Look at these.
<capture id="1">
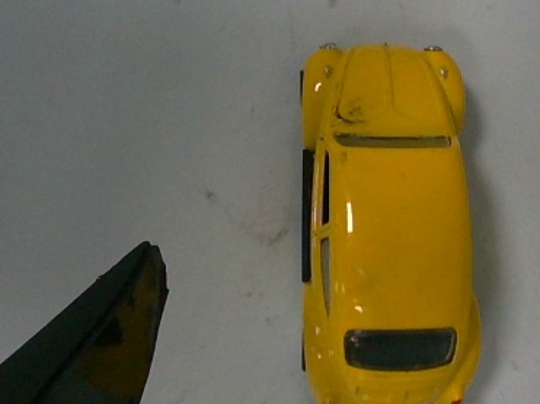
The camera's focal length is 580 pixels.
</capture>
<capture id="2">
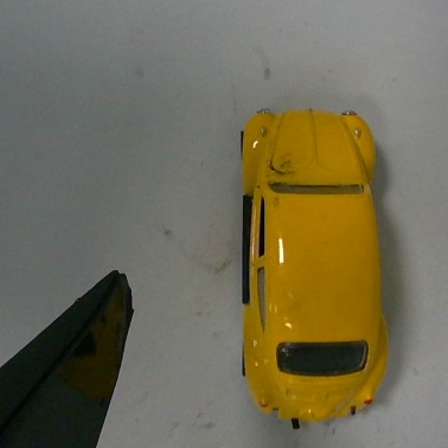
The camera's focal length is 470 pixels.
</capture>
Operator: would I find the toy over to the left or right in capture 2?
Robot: right
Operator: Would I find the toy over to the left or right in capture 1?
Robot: right
